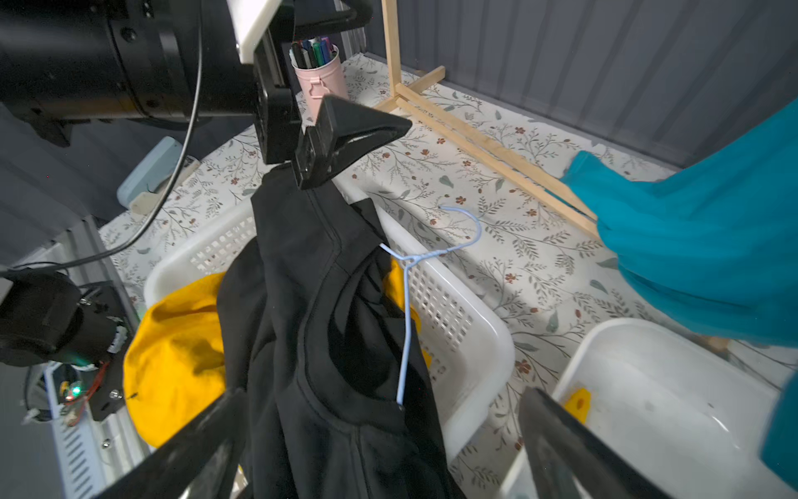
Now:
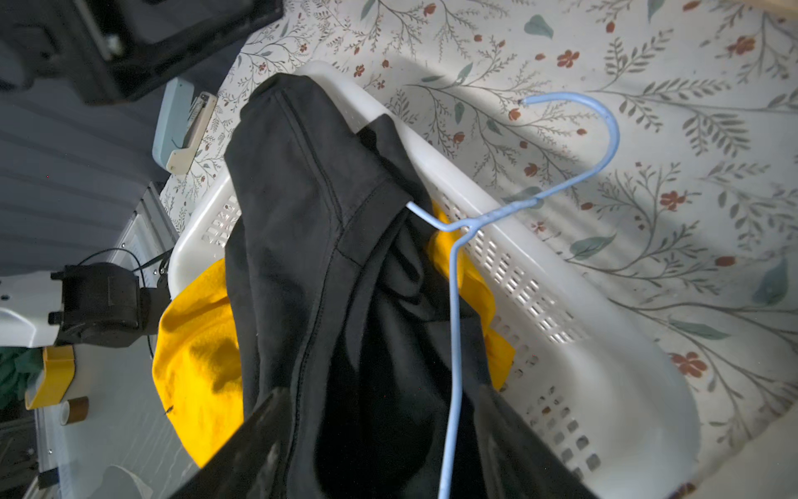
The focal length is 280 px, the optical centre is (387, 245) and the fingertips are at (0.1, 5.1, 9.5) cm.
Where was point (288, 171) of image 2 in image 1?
[302, 215]
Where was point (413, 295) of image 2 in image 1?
[376, 302]
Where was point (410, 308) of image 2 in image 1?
[374, 308]
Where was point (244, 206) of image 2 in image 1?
[262, 232]
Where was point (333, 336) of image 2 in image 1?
[328, 313]
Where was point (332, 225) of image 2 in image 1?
[334, 248]
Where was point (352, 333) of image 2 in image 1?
[340, 313]
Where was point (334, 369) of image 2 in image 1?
[330, 331]
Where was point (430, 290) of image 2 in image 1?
[384, 302]
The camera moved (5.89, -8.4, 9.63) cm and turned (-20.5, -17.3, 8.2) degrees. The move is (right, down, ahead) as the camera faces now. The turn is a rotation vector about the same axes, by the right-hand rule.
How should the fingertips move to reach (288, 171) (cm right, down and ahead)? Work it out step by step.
In image 1: (302, 215)
Lens distortion: small
Corrected for the turn = (302, 215) rotated by (20.5, 17.3, -8.2) degrees = (375, 116)
Disparity in x = 375 − 288 = 87 px
Pixels from centre = 375 − 387 = -12 px
Depth = (focal length × move right − pixels from centre × move ahead) / disparity = (280 × 5.89 − (-12) × 9.63) / 87 = (1649.2 − (-115.56)) / 87 = 1764.76 / 87 = 20.3 cm
Right of the camera ≈ -7.2 cm
Down from the camera ≈ -5.0 cm
Offset = (right, down, depth) − fingertips = (-7.2, -5.0, 20.3) − (0.1, 5.1, 9.5) = (-7.3, -10.1, 10.8) cm
Between the fingers? no
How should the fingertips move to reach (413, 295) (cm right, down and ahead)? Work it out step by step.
In image 1: (376, 302)
Lens distortion: small
Corrected for the turn = (376, 302) rotated by (20.5, 17.3, -8.2) degrees = (464, 195)
Disparity in y = 195 − 295 = -100 px
Pixels from centre = 195 − 245 = -50 px
Depth = (focal length × move down − pixels from centre × move ahead) / disparity = (280 × (-8.4) − (-50) × 9.63) / (-100) = (-2352 − (-481.5)) / (-100) = -1870.5 / (-100) = 18.7 cm
Right of the camera ≈ 1.8 cm
Down from the camera ≈ 3.2 cm
Offset = (right, down, depth) − fingertips = (1.8, 3.2, 18.7) − (0.1, 5.1, 9.5) = (1.7, -1.9, 9.2) cm
Between the fingers? no
